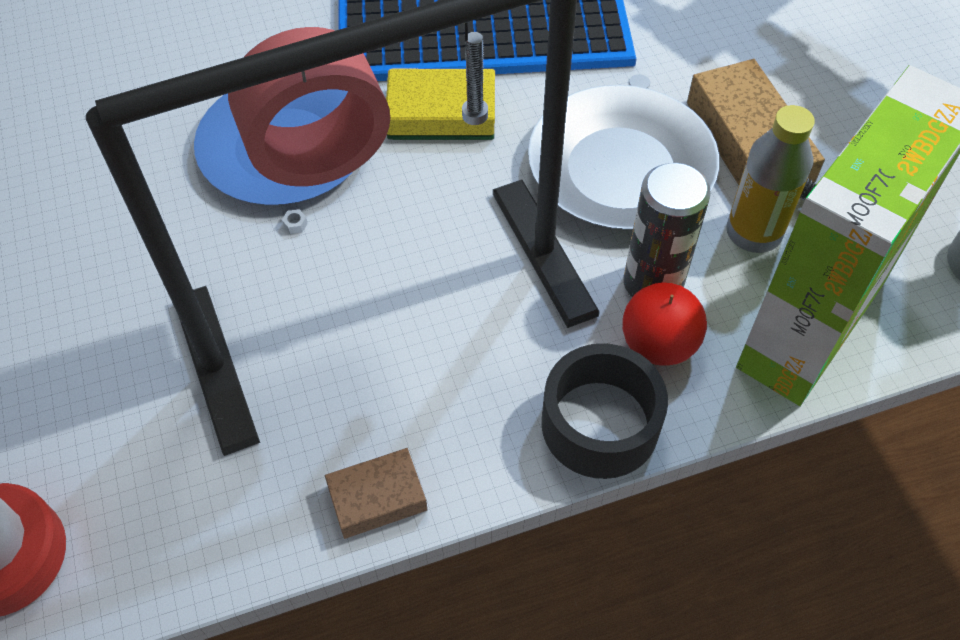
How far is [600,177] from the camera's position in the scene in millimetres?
956

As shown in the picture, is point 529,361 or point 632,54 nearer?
point 529,361

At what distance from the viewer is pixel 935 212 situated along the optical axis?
937mm

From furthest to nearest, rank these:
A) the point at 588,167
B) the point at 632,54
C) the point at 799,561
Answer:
the point at 799,561, the point at 632,54, the point at 588,167

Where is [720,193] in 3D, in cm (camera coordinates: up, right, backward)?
(11.8, 22.5, -95.0)

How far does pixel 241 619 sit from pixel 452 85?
1.730ft

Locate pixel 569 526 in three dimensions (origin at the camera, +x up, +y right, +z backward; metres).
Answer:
(-0.328, 0.142, -1.616)

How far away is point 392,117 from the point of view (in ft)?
3.160

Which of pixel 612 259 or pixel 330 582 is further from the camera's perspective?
pixel 612 259

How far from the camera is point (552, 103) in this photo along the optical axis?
74.2 centimetres

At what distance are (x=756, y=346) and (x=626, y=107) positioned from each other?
11.90 inches

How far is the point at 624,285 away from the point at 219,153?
403 mm

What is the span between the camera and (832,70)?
1.036 m

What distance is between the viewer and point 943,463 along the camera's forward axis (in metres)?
1.670

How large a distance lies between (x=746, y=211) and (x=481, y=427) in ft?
0.975

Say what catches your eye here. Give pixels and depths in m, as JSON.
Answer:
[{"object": "bottle", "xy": [772, 182], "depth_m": 0.834}]

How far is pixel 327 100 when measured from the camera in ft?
3.286

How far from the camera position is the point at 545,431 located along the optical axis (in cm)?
80.2
